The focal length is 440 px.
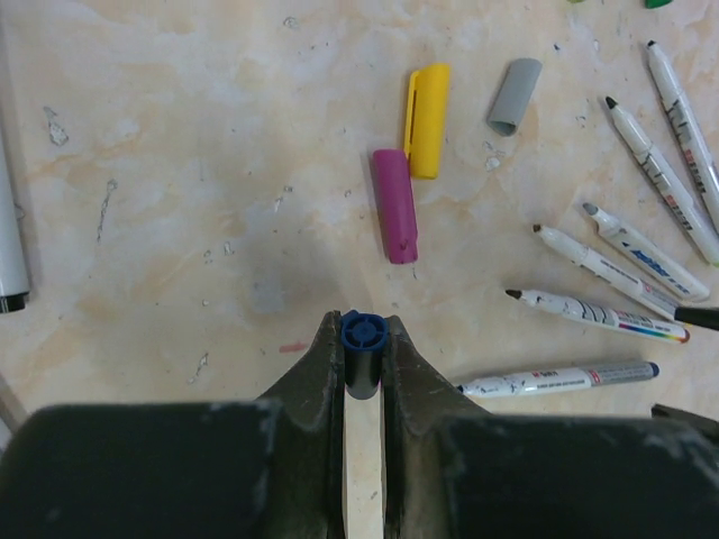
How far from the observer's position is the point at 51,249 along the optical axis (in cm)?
12.4

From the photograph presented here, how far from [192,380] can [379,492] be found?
0.090m

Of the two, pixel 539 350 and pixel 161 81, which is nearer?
pixel 161 81

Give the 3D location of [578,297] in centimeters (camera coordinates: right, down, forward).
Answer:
(10.5, 1.3, 21.6)

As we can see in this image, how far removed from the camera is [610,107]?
208mm

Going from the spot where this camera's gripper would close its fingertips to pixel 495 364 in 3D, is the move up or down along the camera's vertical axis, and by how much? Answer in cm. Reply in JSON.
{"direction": "down", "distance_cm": 2.3}

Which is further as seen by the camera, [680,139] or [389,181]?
[680,139]

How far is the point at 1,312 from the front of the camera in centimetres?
11.4

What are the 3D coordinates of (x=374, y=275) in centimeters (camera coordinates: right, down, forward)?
(0.4, 0.2, 16.8)

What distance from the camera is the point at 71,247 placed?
0.126 m

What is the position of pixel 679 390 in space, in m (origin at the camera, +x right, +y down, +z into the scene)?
(0.188, 0.072, 0.260)

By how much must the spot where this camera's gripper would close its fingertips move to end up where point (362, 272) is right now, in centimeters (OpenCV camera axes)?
(-0.2, -1.8, 1.6)

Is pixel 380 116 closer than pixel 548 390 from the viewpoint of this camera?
Yes

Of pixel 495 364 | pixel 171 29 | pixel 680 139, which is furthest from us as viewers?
pixel 680 139

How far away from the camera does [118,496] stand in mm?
30

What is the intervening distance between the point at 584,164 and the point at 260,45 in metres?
0.156

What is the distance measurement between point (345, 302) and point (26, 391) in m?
0.101

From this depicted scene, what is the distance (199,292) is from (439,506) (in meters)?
0.113

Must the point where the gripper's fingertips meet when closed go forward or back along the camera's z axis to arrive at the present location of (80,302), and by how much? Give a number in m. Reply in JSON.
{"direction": "back", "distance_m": 0.021}

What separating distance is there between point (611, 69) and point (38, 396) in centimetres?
26.7

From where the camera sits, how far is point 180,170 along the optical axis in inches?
5.35

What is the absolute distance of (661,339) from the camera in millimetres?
236

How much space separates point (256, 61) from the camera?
0.467 feet

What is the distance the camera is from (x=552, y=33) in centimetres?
19.3

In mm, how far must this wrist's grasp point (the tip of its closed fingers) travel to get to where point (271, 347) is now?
35

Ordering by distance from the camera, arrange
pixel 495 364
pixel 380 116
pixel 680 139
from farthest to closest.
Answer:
pixel 680 139
pixel 495 364
pixel 380 116

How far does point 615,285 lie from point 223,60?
0.201m
